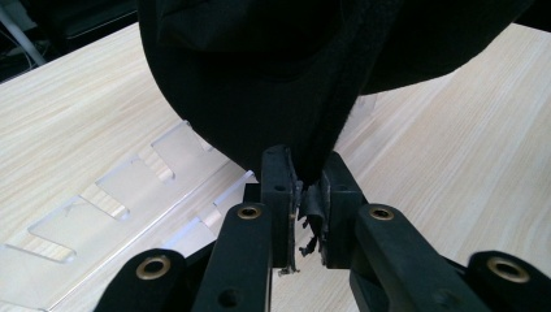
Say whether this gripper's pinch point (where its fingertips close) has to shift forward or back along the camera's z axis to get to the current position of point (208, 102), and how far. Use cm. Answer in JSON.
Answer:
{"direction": "forward", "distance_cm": 7.0}

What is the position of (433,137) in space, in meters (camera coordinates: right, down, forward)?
(0.145, -0.018, 0.259)

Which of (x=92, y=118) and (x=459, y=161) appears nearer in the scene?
(x=459, y=161)

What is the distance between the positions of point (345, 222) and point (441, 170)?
0.649 ft

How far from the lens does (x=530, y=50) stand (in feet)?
1.088

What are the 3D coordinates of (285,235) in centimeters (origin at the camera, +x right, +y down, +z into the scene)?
(0.3, 2.3, 8.0)

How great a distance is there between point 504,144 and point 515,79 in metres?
0.103

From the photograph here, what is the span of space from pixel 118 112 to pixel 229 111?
20.0 cm

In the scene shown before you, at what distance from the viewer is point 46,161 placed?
27.4cm

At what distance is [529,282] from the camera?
0.052m

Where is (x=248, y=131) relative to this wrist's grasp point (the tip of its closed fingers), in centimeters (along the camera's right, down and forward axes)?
(-2.5, -2.2, 5.3)

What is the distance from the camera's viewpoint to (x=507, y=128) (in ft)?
0.850

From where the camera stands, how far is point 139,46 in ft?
1.301

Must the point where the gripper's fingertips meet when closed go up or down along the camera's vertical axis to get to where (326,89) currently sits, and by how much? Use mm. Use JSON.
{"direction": "up", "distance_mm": 26}

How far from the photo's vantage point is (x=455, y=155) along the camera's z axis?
24.4 cm

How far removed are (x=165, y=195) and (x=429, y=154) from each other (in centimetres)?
22.4

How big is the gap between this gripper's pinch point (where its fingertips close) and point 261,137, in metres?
0.051

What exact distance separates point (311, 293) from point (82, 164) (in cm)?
23.9

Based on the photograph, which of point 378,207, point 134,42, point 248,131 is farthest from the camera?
point 134,42

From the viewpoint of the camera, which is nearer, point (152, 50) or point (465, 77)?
point (152, 50)

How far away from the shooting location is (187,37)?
0.162 m

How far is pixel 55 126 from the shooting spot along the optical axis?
0.304 m

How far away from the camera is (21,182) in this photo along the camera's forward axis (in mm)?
260

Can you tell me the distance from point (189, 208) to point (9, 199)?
0.550ft

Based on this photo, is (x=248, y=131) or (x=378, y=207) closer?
(x=378, y=207)

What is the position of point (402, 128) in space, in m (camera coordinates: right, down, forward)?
(0.121, -0.027, 0.268)

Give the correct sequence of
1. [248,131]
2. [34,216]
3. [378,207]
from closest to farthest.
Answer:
[378,207] → [248,131] → [34,216]
